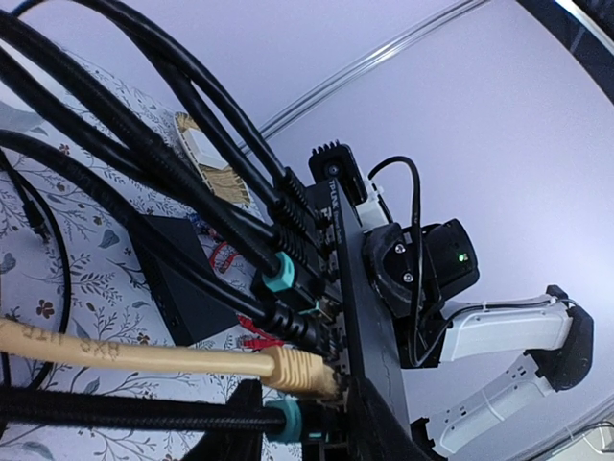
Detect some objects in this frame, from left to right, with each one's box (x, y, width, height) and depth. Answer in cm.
- beige ethernet cable: [0, 319, 338, 79]; 7.9 cm
- black ethernet cable: [0, 130, 331, 226]; 8.7 cm
- black ethernet cable: [0, 388, 286, 45]; 3.7 cm
- black rectangular box: [132, 215, 106, 131]; 33.2 cm
- red cable: [240, 337, 44, 14]; 42.1 cm

